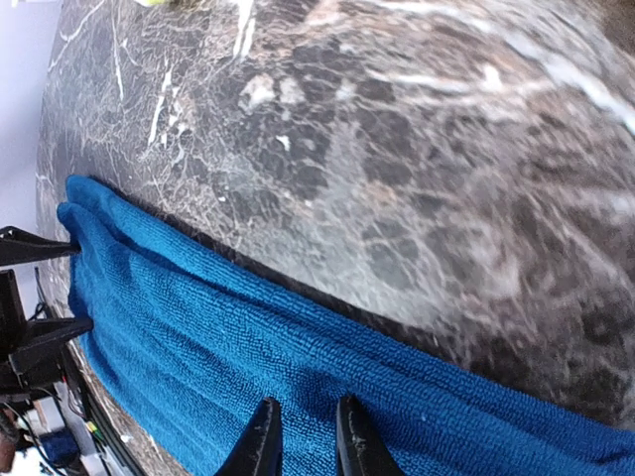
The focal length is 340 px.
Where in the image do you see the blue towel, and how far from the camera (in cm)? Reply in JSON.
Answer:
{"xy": [199, 338], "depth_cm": 13.0}

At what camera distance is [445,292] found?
0.255 ft

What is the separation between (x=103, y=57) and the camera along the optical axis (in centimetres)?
19.8

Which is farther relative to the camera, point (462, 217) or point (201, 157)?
point (201, 157)

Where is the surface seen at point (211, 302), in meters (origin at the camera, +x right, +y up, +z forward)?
(-0.035, -0.024, 0.120)

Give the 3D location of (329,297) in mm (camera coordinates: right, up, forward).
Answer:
(6, -17, 99)

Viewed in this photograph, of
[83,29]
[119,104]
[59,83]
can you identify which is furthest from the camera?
[59,83]

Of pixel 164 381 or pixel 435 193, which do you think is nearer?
pixel 435 193

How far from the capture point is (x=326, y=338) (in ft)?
0.31

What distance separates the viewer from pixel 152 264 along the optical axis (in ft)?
0.48

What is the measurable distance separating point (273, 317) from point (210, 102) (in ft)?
0.28

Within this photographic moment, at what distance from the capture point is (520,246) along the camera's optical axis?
6.6cm

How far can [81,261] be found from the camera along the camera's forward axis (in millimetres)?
229

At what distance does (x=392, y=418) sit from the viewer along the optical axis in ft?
0.27

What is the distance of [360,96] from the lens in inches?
3.37

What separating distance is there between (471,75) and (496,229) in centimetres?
3.6

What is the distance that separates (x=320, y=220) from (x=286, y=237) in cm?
1.4

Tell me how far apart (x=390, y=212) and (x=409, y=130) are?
2.1cm
